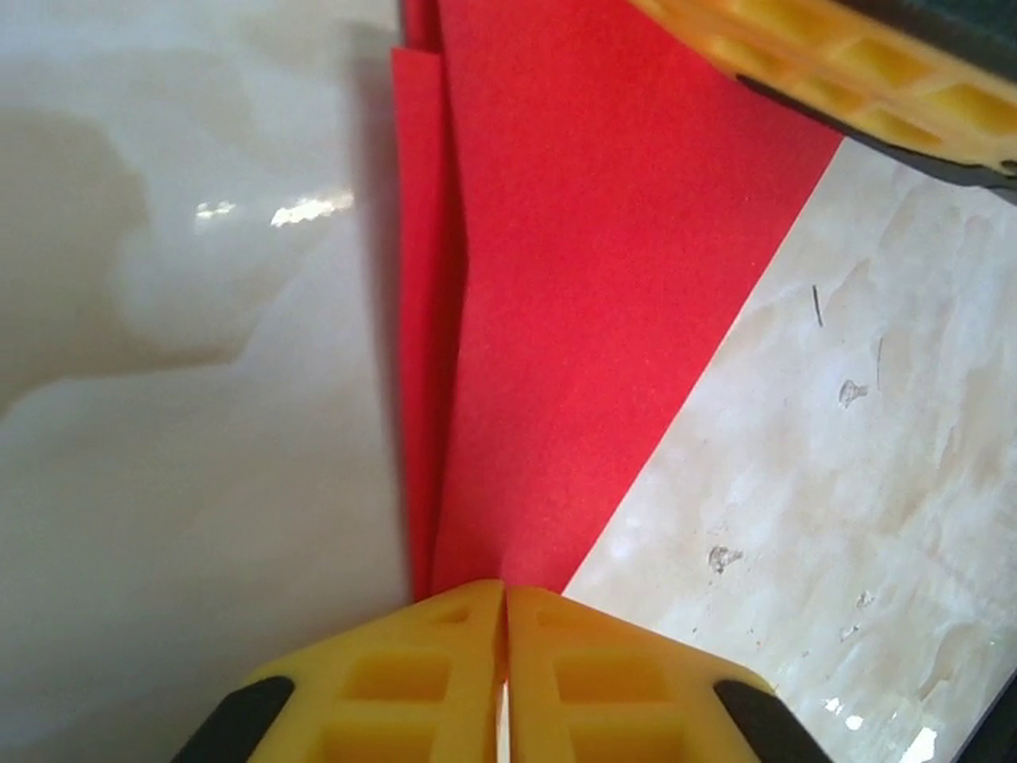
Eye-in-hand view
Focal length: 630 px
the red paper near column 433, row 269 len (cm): 5.8
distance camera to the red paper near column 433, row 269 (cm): 7.6
